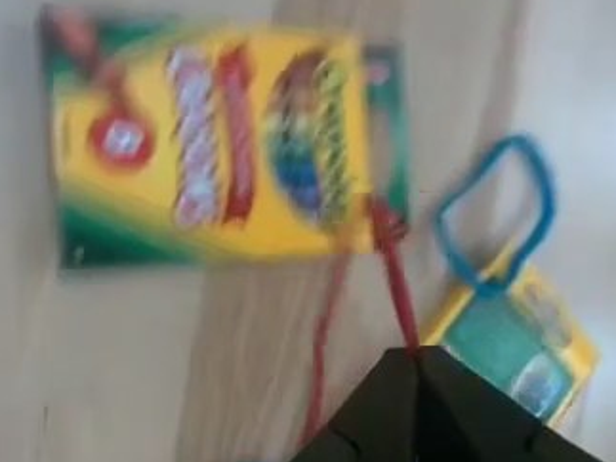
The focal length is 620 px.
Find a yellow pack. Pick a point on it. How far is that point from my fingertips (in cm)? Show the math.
Where the fingertips would meet: pixel (419, 375), depth: about 11.0 cm
Yellow pack: pixel (212, 117), depth: about 18.3 cm
Forward = object depth - fingertip depth = 18.3 - 11.0 = 7.3 cm
Right of the fingertips: about -5.5 cm
Down from the fingertips: about -6.4 cm
Straight-line distance = sqrt(forward^2 + right^2 + down^2) = sqrt(7.3^2 + (-5.5)^2 + (-6.4)^2) = 11.2 cm
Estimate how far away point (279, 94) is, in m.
0.193
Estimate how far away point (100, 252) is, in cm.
17.0
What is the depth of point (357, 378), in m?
0.218
